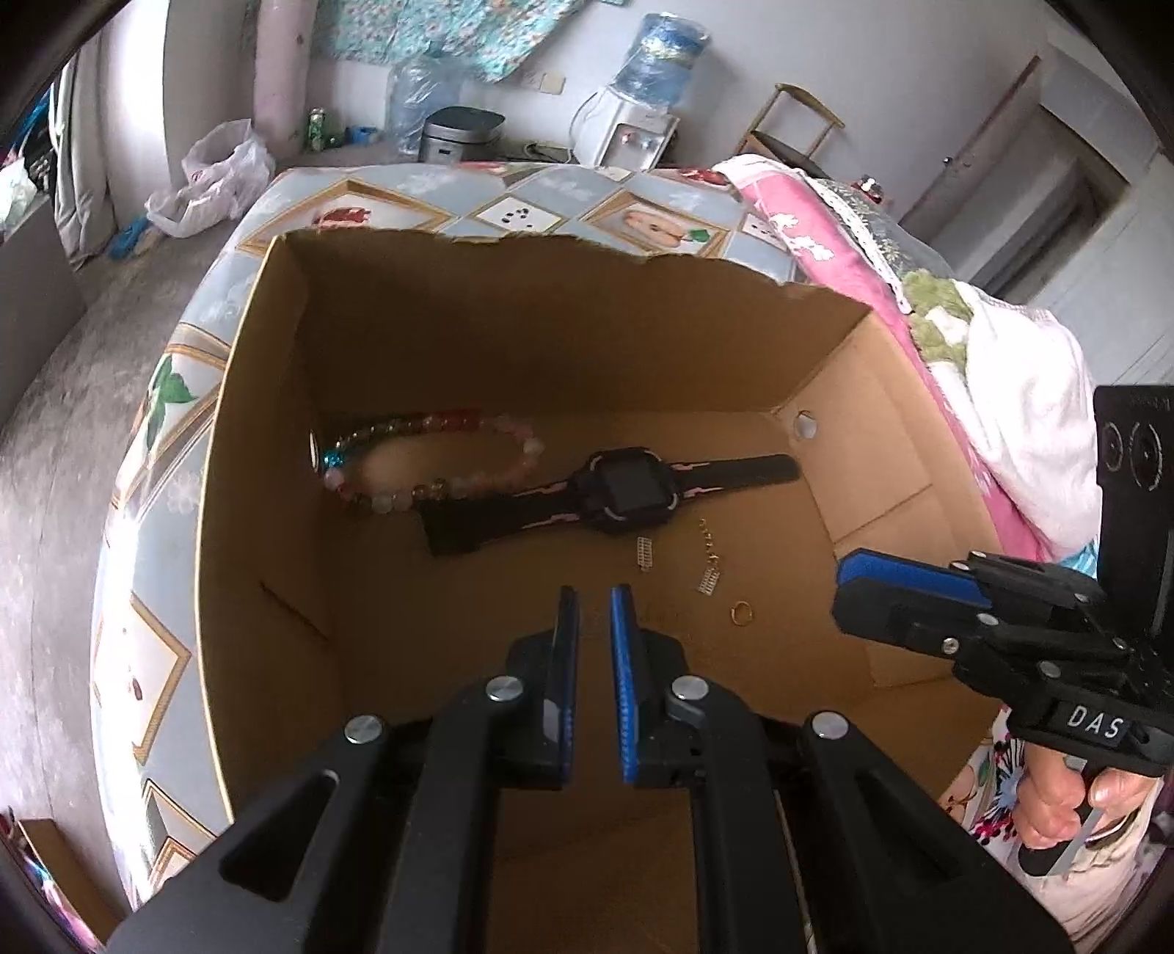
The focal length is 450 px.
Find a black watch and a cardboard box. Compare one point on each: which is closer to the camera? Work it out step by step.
Black watch: at (625, 488), depth ~ 21.8 cm
Cardboard box: at (328, 610), depth ~ 15.3 cm
Comparison: 15.3 < 21.8
Closer to the camera: cardboard box
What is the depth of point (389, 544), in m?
0.182
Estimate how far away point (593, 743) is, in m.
0.172
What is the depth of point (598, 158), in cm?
135.7
